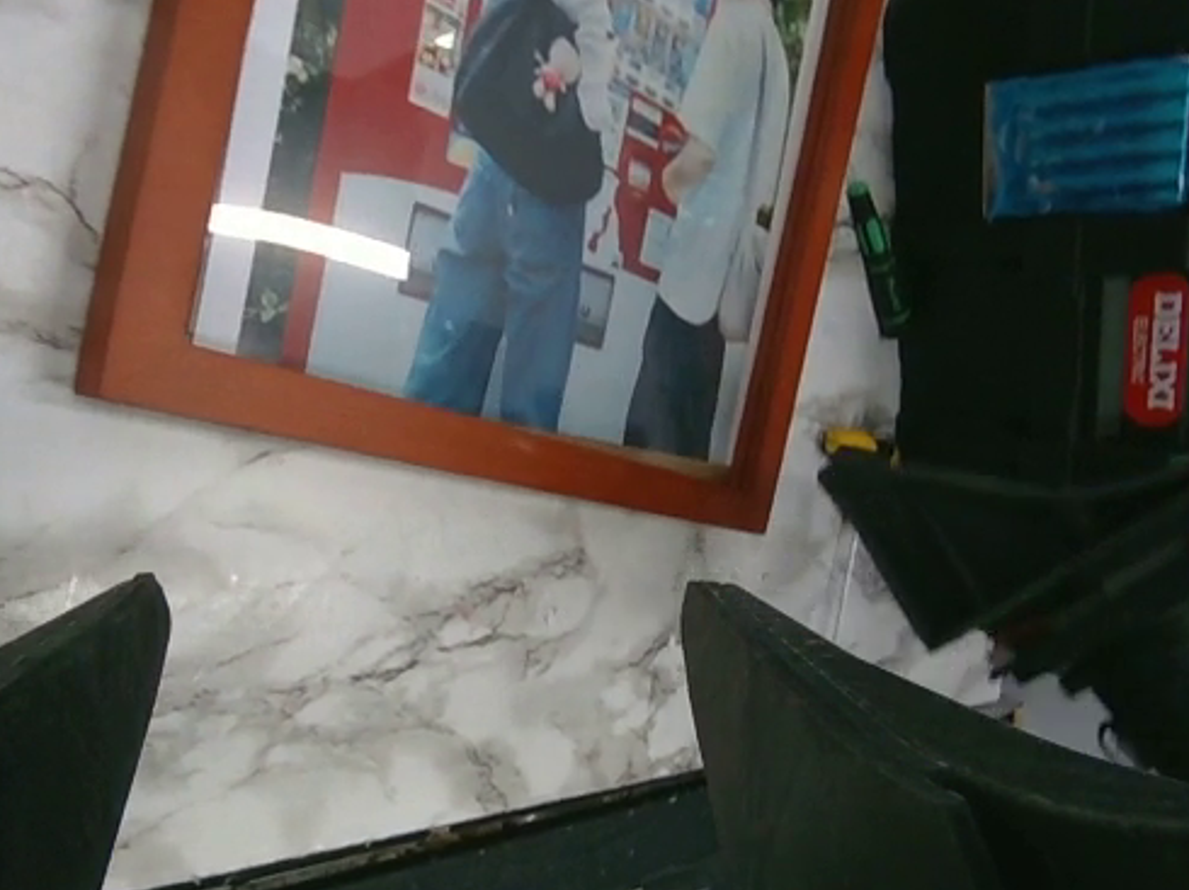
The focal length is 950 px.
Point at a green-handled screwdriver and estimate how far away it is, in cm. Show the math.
Pixel: (891, 311)
Endpoints: (856, 179), (898, 334)
Span in pixels = √((898 − 856)² + (334 − 179)²) = 161 px
Physical span ≈ 9.5 cm
Depth = focal length × physical span ÷ span in pixels = 950 × 9.5 ÷ 161 = 56.1 cm
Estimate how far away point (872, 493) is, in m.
0.348
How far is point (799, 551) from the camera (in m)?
0.543
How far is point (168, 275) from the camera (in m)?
0.262
